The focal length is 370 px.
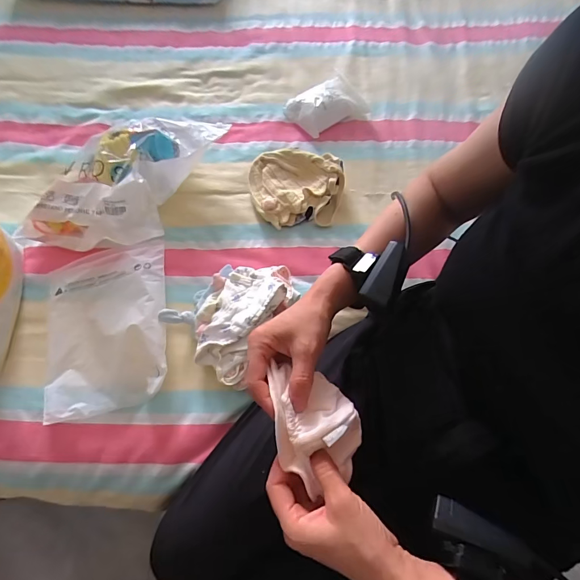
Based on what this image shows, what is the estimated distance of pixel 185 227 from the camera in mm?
650

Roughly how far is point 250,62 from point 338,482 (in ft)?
2.75

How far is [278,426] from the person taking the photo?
327 millimetres

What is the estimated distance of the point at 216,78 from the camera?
791 millimetres

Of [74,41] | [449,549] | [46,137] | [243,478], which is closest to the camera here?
[449,549]

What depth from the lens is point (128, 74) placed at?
0.82 m

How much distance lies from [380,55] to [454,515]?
34.04 inches

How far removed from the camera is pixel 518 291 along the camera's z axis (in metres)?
0.33

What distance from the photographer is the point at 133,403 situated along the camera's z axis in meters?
0.52

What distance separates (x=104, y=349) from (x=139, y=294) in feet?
0.31

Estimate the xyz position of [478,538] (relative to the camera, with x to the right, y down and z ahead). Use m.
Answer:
(0.147, 0.194, 0.287)

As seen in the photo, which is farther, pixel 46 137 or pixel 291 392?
pixel 46 137

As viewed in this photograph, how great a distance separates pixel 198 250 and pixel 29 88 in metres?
0.56

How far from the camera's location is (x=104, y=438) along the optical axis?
517mm

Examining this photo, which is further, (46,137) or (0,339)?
(46,137)

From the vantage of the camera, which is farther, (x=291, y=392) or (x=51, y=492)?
(x=51, y=492)

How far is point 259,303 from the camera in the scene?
517 mm

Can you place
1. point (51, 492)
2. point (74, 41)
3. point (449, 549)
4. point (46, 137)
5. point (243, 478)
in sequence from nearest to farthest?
point (449, 549), point (243, 478), point (51, 492), point (46, 137), point (74, 41)

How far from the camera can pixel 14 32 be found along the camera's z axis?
2.734ft

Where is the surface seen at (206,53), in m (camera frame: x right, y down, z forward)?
(-0.188, -0.536, 0.831)

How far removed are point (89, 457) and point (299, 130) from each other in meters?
0.65

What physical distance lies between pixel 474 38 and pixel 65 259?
973 mm

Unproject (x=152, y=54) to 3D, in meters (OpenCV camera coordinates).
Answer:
(-0.305, -0.523, 0.817)
